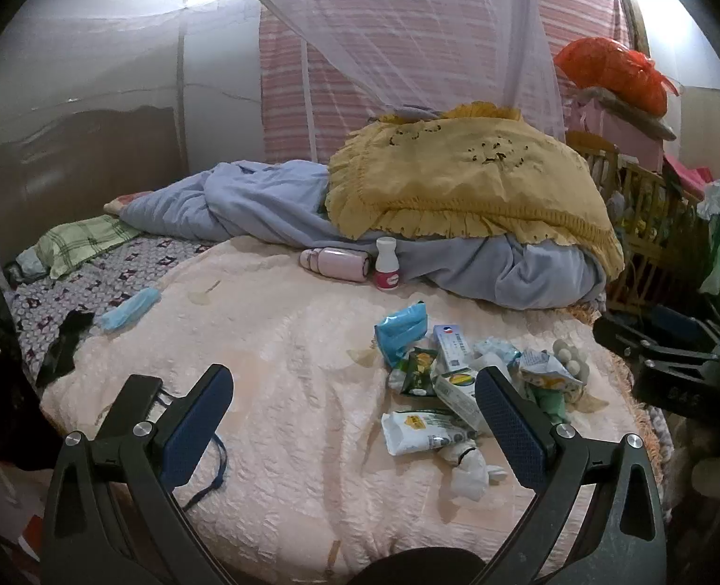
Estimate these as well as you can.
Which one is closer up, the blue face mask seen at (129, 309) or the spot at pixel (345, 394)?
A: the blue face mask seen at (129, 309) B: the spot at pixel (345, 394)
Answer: B
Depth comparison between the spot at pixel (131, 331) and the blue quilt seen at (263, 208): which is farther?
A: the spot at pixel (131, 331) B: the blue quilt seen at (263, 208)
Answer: B
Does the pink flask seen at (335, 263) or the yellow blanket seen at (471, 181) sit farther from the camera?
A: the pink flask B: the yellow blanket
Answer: A
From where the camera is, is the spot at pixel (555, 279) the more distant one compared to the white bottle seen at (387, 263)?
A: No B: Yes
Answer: A
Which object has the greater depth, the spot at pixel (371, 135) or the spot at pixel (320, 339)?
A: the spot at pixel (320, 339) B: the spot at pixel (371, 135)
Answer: B
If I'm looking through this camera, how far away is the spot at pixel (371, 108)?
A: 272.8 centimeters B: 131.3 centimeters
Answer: B
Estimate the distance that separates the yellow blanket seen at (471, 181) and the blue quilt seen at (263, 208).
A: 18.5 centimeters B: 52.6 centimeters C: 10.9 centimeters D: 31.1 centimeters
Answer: B
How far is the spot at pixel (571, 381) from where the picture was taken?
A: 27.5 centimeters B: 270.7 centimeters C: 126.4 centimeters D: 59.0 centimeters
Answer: A
